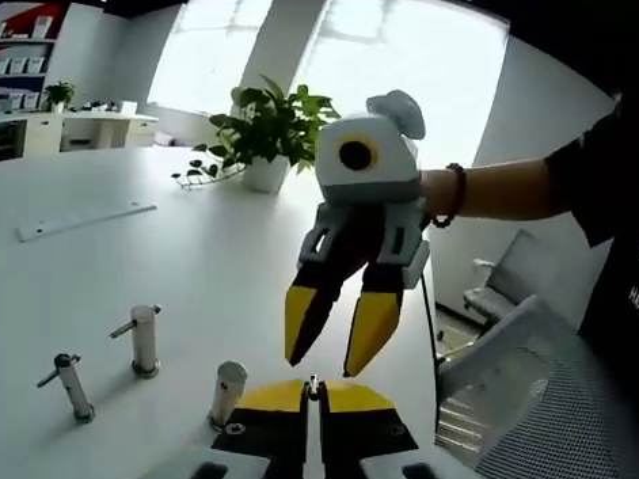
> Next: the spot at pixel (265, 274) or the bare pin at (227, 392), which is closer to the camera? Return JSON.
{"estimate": "bare pin at (227, 392)"}
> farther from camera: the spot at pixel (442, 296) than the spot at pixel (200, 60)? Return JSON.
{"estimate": false}
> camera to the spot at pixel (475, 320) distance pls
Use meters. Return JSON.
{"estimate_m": 2.22}
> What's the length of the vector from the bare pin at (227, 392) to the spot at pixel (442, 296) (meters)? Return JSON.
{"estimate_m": 2.58}
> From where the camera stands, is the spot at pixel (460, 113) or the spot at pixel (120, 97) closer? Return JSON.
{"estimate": "spot at pixel (460, 113)"}
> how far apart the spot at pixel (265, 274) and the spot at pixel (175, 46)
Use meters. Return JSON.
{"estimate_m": 4.43}
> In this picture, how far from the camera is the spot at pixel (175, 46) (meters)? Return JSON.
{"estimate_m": 3.11}
